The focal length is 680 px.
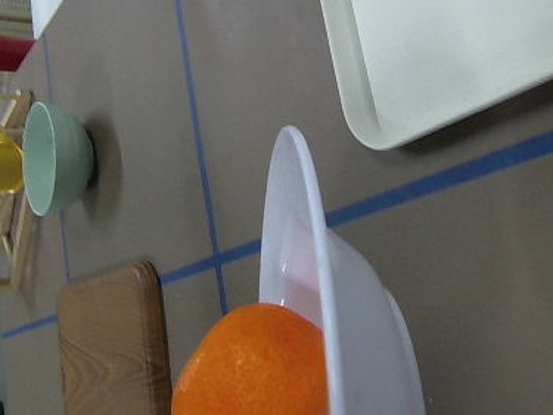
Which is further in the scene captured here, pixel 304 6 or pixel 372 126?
pixel 304 6

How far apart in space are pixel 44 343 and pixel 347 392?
921mm

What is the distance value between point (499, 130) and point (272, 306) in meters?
0.158

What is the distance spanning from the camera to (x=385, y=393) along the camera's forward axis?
0.548ft

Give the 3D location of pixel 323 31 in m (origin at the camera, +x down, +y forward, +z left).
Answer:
(-0.117, 0.448, -0.032)

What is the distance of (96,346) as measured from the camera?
0.800 meters

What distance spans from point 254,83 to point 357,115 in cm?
13.4

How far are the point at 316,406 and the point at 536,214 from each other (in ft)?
0.513

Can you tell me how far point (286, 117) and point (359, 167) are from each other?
8.6cm

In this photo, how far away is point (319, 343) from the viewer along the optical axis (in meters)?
0.245

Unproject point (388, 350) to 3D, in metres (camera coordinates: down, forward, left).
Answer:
(0.036, 0.174, -0.028)

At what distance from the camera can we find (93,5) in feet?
2.610

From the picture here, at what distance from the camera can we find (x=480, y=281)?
1.163ft

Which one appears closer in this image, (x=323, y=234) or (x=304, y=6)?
(x=323, y=234)

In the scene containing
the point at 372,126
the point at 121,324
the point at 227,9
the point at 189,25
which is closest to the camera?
the point at 372,126

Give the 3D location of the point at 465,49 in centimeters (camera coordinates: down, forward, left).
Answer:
(-8.2, 35.0, -9.8)

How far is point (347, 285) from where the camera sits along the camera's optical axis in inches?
7.18

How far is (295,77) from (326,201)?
92 millimetres

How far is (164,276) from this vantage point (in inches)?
26.34

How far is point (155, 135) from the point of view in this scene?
26.39 inches

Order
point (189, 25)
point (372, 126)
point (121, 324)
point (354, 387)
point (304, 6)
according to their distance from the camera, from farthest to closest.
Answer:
point (121, 324) → point (189, 25) → point (304, 6) → point (372, 126) → point (354, 387)

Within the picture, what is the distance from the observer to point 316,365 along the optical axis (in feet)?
0.776

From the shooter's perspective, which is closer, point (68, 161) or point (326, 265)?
point (326, 265)
